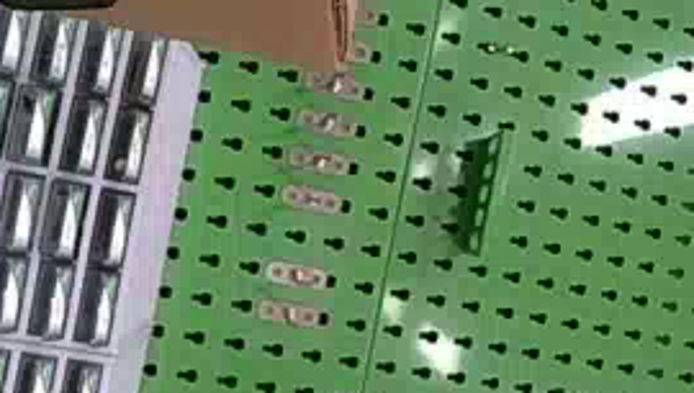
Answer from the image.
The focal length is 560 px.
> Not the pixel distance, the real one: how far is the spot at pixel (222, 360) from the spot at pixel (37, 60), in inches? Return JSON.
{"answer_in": 15.8}
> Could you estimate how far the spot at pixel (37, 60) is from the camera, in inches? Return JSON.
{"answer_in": 22.1}
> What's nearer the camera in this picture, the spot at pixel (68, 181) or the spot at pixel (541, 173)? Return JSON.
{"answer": "spot at pixel (68, 181)"}
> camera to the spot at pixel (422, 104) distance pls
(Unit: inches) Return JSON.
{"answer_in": 29.5}
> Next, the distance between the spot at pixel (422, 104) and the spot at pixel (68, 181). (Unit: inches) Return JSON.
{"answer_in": 17.1}
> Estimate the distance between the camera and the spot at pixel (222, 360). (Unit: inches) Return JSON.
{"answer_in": 28.2}
